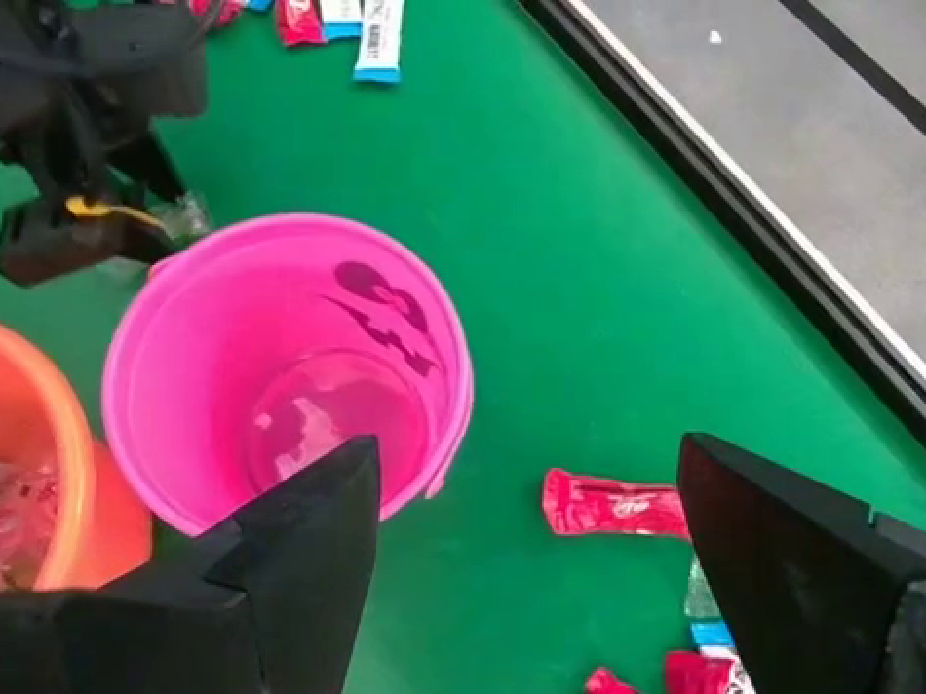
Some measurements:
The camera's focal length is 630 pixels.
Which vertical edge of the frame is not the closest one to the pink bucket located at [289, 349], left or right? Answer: right
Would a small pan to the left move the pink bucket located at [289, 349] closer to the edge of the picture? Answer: no
